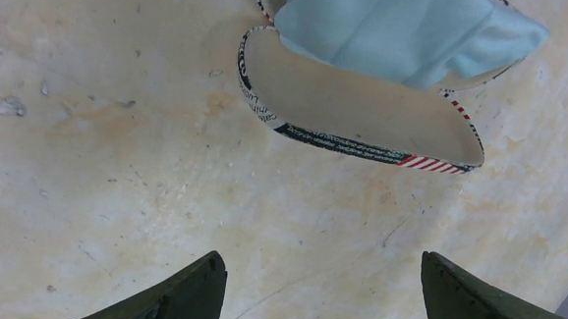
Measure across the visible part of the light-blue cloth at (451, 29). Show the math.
Physical span ≈ 13.7 cm
Edges: (278, 29), (546, 29)
Span in the image = 546 - 278 = 268 px
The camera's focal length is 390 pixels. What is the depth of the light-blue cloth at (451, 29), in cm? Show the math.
Distance = focal length × physical span / span in the image = 390 × 13.7 / 268 = 19.9 cm
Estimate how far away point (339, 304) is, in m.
0.298
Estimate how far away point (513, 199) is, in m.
0.351
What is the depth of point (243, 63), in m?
0.160
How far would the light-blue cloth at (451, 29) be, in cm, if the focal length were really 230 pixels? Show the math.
Distance = focal length × physical span / span in the image = 230 × 13.7 / 268 = 11.8 cm
